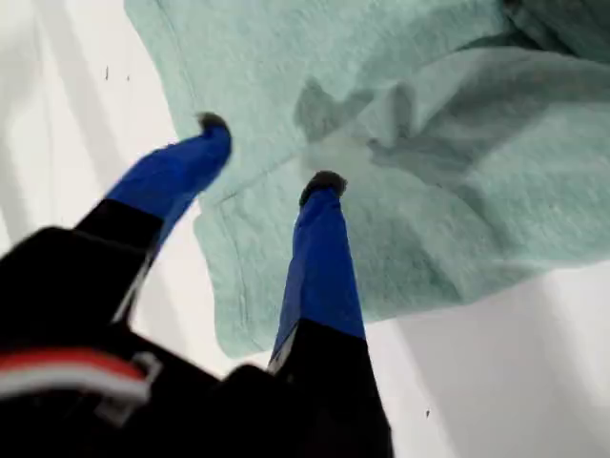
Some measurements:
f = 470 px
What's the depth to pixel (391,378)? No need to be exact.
around 24 centimetres
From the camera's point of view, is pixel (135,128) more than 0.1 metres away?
yes
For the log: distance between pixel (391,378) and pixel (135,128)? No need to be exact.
around 23 centimetres
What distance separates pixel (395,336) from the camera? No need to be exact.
around 23 centimetres
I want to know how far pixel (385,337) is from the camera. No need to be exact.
around 24 centimetres
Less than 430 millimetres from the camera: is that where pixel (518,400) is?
yes
